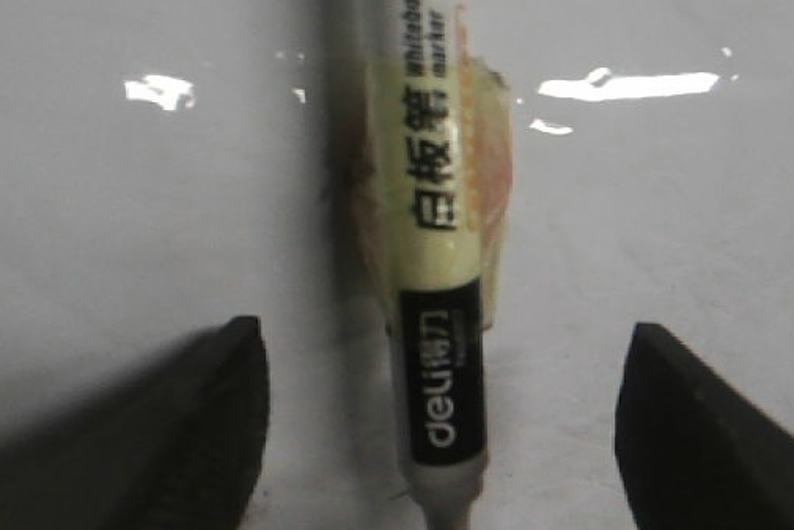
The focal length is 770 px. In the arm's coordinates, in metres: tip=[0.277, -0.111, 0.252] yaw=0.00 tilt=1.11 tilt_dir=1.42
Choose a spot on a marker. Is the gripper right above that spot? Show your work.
Marker: pixel (420, 63)
Spot straight below the gripper: (439, 386)
Gap right in the image ≈ -0.015 m
Gap up in the image ≈ 0.030 m
Image right, in the arm's axes = (cos(yaw), sin(yaw)) = (cos(0.00), sin(0.00)) = (1.000, 0.000)
Image up, in the arm's axes = (-sin(yaw), cos(yaw)) = (0.000, 1.000)
Move = gap right × image right + gap up × image up = -0.015 × (1.000, 0.000) + 0.030 × (0.000, 1.000) = (-0.015, 0.030) m
Target = tip + move = (0.277, -0.111) + (-0.015, 0.030) = (0.262, -0.081) m
Distance to move = √((-0.015)² + 0.030²) = 0.034 m
Lined up (within 0.02 m)? 0.034 ≥ 0.02, so no
